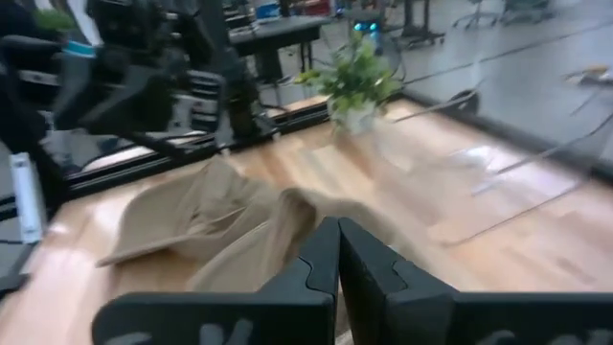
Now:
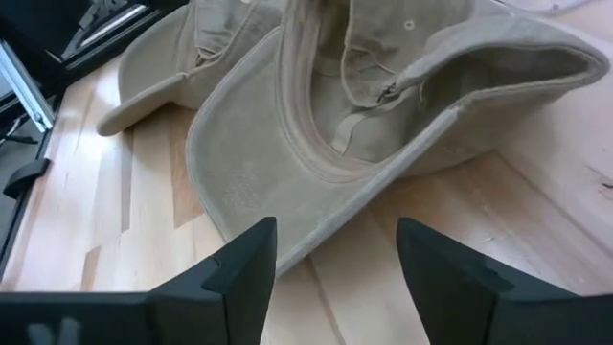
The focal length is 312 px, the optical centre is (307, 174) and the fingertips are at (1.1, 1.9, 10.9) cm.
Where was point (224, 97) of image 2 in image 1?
[218, 267]
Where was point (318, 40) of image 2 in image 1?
[293, 234]
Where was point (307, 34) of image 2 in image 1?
[286, 229]
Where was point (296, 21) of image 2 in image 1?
[279, 220]
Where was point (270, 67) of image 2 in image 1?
[255, 249]
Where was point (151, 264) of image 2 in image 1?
out of view
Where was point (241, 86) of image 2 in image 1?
[232, 260]
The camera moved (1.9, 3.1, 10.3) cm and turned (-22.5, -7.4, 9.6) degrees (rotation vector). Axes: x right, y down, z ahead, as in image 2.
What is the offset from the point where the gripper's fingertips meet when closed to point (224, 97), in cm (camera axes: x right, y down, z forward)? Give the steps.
In image 1: (218, 267)
Lens distortion: small
With the camera's turn undone = (218, 267) rotated by (22.5, 7.4, -9.6) degrees = (269, 151)
Disparity in y = 151 - 97 = 54 px
Pixels from centre = 151 - 174 = -23 px
Depth = (focal length * move down - pixels from centre * move ahead) / disparity = (312 * 3.1 - (-23) * 10.3) / 54 = (967.2 - (-236.9)) / 54 = 1204.1 / 54 = 22.3 cm
Right of the camera = (x - centre x) * depth / focal length = (224 - 307) * 22.3 / 312 = -5.9 cm
Down from the camera = (y - centre y) * depth / focal length = (97 - 174) * 22.3 / 312 = -5.5 cm
From the fingertips = (right, down, depth) - fingertips = (-5.9, -5.5, 22.3) - (1.1, 1.9, 10.9) = (-7.0, -7.4, 11.4) cm
Between the fingers? no
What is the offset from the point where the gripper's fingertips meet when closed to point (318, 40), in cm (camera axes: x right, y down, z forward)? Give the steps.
In image 1: (293, 234)
Lens distortion: small
With the camera's turn undone = (293, 234) rotated by (22.5, 7.4, -9.6) degrees = (334, 108)
Disparity in y = 108 - 40 = 68 px
Pixels from centre = 108 - 174 = -66 px
Depth = (focal length * move down - pixels from centre * move ahead) / disparity = (312 * 3.1 - (-66) * 10.3) / 68 = (967.2 - (-679.8)) / 68 = 1647 / 68 = 24.2 cm
Right of the camera = (x - centre x) * depth / focal length = (318 - 307) * 24.2 / 312 = 0.9 cm
Down from the camera = (y - centre y) * depth / focal length = (40 - 174) * 24.2 / 312 = -10.4 cm
From the fingertips = (right, down, depth) - fingertips = (0.9, -10.4, 24.2) - (1.1, 1.9, 10.9) = (-0.2, -12.3, 13.3) cm
Between the fingers? no
